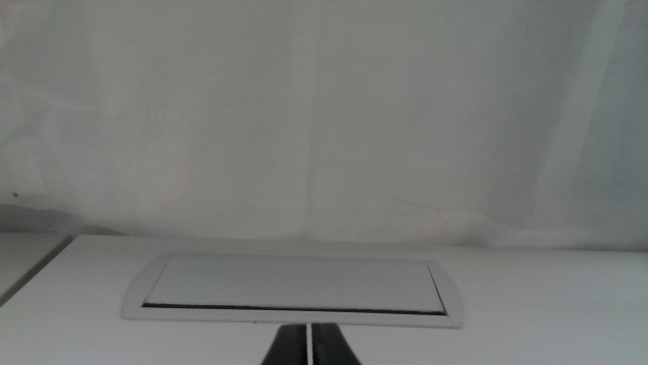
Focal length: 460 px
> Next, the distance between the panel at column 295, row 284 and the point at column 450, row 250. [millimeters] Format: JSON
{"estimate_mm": 202}
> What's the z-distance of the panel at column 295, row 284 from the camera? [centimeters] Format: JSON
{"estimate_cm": 49.3}
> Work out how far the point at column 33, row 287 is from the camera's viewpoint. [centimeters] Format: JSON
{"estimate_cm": 46.9}
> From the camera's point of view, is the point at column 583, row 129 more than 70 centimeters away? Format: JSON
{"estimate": false}
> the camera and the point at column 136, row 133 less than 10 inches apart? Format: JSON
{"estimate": false}
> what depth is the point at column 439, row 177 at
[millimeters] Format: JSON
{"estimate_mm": 546}
